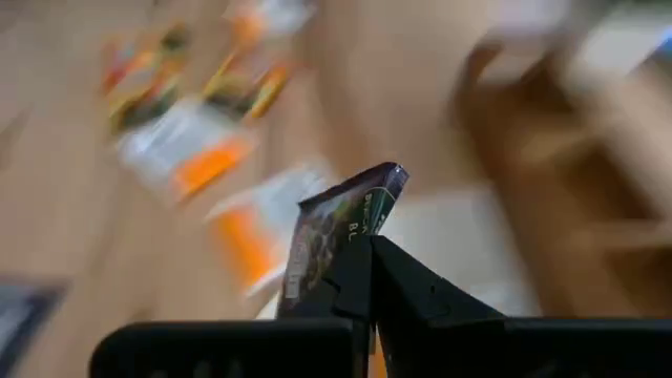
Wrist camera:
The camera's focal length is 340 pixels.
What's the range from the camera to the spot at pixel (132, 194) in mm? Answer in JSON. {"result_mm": 247}
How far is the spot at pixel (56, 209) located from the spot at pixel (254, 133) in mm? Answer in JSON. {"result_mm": 152}
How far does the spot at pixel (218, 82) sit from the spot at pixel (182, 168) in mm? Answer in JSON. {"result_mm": 119}
